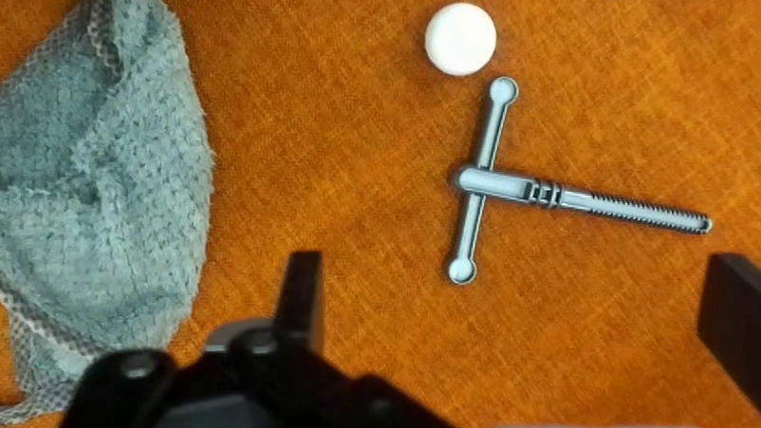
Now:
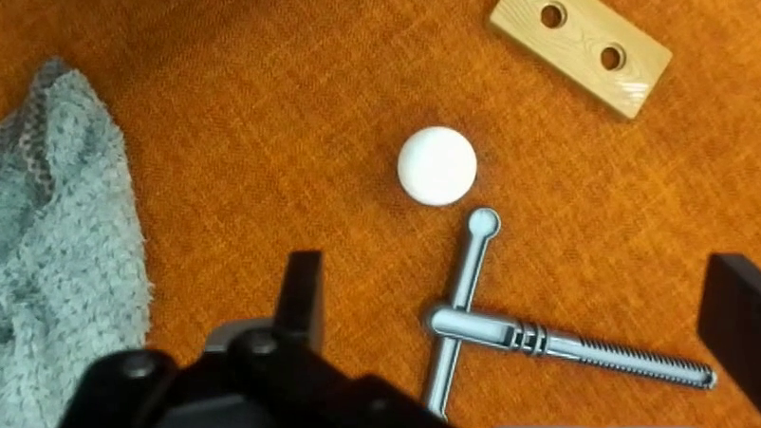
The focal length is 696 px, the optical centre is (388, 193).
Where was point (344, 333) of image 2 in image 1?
[382, 195]
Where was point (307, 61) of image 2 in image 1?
out of view
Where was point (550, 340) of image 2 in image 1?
[564, 194]
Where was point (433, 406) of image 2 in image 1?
[461, 259]
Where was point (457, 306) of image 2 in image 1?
[481, 166]
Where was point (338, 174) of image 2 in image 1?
[370, 52]
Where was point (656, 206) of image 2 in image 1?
[657, 73]
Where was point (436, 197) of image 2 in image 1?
[458, 69]
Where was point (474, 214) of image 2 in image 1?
[494, 84]
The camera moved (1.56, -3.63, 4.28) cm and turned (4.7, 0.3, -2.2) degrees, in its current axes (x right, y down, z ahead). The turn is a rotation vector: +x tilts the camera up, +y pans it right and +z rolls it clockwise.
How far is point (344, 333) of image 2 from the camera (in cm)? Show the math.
Same point in image 1: (382, 195)
Lens distortion: small
Without the rotation = (382, 195) rotated by (-4.7, -0.3, 2.2) degrees = (377, 252)
Shift in y = 252 − 333 = -81 px
Pixels from centre = 252 − 193 = 59 px
Depth = (focal length × move down − pixels from centre × move ahead) / shift = (696 × (-3.63) − 59 × 4.28) / (-81) = (-2526.48 − 252.52) / (-81) = -2779 / (-81) = 34.3 cm
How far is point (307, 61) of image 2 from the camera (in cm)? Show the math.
Same point in image 1: out of view, so can't triangulate
Depth ≈ 34.5 cm
